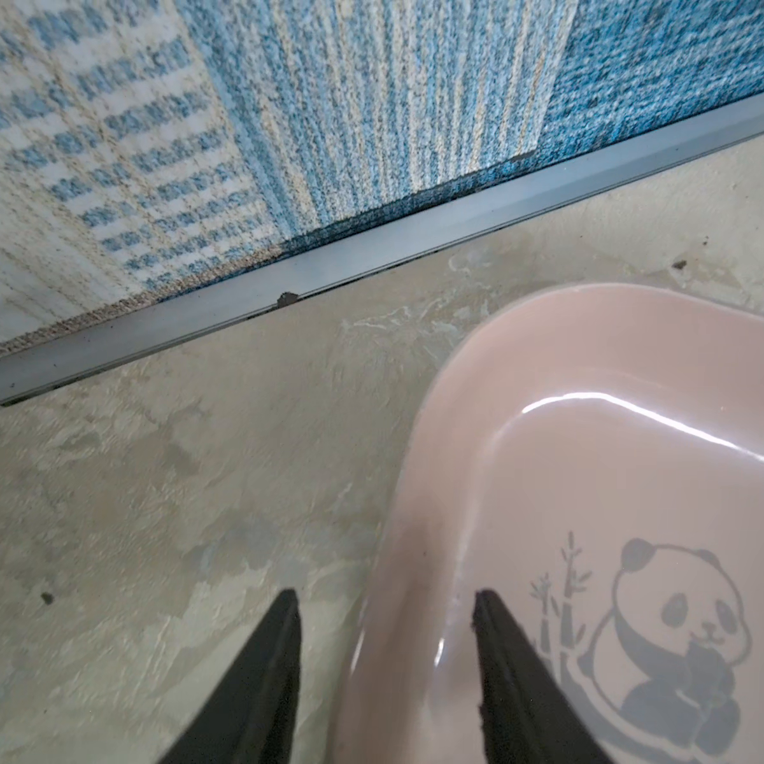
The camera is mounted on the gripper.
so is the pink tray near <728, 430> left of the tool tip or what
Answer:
nope
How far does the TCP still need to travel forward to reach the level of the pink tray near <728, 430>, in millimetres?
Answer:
Looking down the gripper's axis, the fingertips are behind the pink tray near <728, 430> by 43 millimetres.
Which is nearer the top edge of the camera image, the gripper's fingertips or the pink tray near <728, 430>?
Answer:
The pink tray near <728, 430> is closer to the top edge than the gripper's fingertips.
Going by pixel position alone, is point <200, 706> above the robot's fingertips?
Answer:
Nope.
